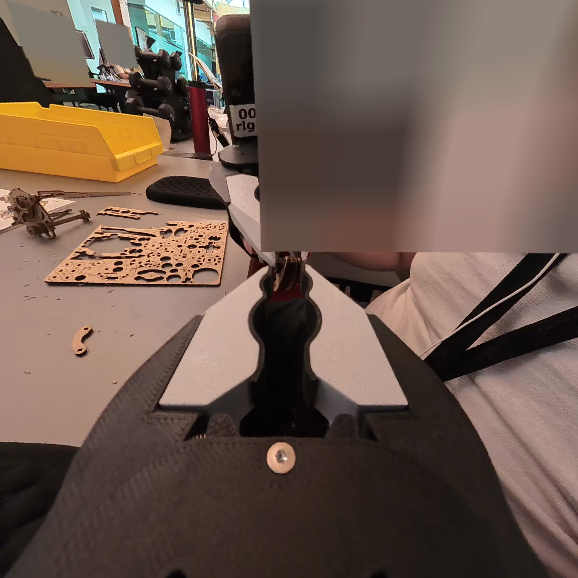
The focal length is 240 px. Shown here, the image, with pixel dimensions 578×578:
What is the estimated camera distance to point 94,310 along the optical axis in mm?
237

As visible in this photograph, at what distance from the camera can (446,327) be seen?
0.710 ft

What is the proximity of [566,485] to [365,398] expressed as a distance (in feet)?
0.564

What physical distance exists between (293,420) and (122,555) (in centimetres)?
15.3

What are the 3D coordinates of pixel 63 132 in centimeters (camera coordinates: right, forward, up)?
(-41.3, 44.4, 28.6)

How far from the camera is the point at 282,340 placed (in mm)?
233

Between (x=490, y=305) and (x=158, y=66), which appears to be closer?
(x=490, y=305)

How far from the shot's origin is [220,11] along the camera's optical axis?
13.572ft

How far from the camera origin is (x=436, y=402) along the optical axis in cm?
6.4

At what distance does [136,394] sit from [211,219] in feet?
1.311

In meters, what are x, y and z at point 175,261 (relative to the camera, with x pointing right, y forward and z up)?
(-0.145, 0.309, 0.035)

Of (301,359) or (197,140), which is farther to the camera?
(197,140)

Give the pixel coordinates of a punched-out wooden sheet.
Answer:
(141,253)

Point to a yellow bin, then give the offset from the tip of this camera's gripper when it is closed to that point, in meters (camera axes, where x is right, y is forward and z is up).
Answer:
(78, 144), offset (-0.396, 0.304, 0.259)

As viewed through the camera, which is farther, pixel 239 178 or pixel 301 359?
pixel 301 359

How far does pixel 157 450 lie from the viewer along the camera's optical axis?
55mm

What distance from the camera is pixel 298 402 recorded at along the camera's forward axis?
0.617 feet

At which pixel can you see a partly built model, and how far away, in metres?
[31, 215], 0.312 metres

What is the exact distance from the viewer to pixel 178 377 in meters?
0.071

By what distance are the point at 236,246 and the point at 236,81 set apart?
20.2 centimetres
